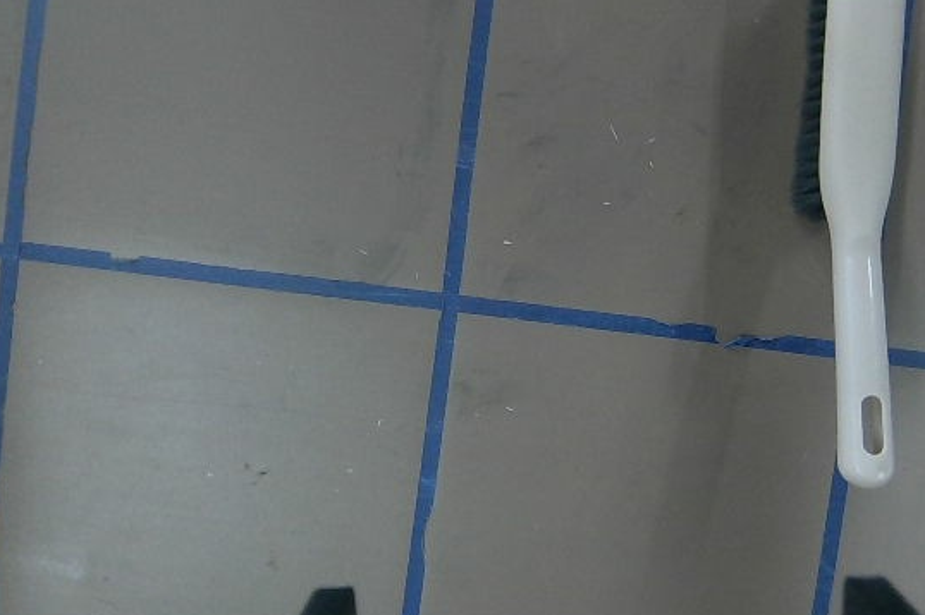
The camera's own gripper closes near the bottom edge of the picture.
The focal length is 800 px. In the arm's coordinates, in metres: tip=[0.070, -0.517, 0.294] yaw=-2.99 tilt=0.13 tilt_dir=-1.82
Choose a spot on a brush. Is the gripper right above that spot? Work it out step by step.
Brush: at (858, 2)
Where the gripper would land: (536, 420)
Gap right in the picture ≈ 0.164 m
Gap up in the picture ≈ 0.213 m
Picture right, in the arm's axes = (cos(yaw), sin(yaw)) = (cos(-2.99), sin(-2.99)) = (-0.989, -0.151)
Picture up, in the arm's axes = (-sin(yaw), cos(yaw)) = (0.151, -0.989)
Move = gap right * picture right + gap up * picture up = 0.164 * (-0.989, -0.151) + 0.213 * (0.151, -0.989) = (-0.130, -0.235) m
New position = tip + move = (0.070, -0.517) + (-0.130, -0.235) = (-0.060, -0.752) m
Distance to move = sqrt((-0.130)^2 + (-0.235)^2) = 0.269 m
Lined up (within 0.02 m)? 0.269 >= 0.02, so no
